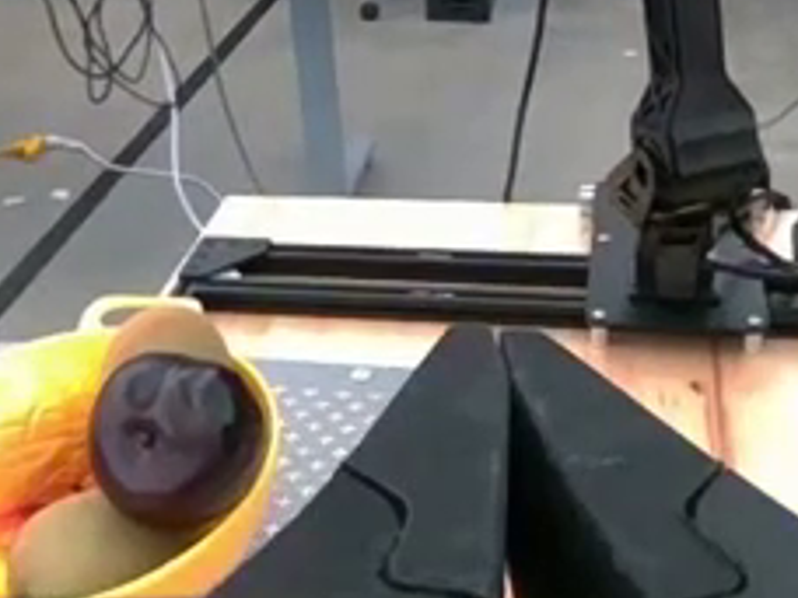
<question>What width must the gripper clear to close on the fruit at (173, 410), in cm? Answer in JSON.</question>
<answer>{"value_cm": 5.4}</answer>
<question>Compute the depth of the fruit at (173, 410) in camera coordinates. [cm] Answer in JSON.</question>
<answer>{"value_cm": 35.9}</answer>
